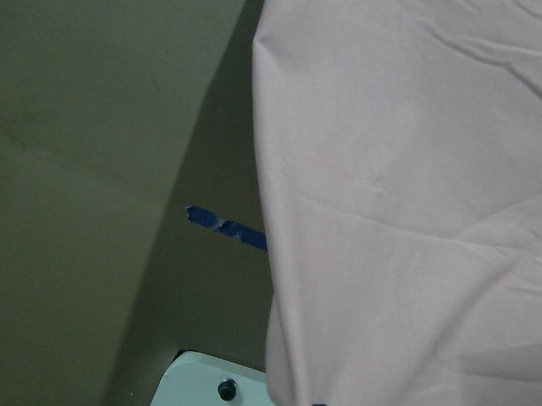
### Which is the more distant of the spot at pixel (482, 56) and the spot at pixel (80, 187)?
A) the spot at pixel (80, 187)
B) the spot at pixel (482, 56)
B

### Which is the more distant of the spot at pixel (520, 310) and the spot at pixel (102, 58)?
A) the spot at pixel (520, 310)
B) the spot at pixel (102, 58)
A

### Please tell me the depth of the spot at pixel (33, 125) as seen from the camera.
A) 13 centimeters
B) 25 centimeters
B

